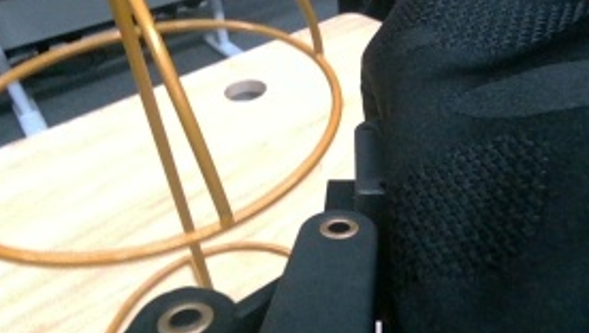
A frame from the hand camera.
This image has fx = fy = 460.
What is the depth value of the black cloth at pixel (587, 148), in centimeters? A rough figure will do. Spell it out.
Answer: Six centimetres.
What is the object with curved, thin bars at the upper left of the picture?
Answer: A gold-coloured wire frame.
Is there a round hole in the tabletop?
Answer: Yes, there is.
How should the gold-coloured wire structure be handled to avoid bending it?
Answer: Grip one bar gently.
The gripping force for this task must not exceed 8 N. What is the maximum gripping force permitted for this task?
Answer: 8 N
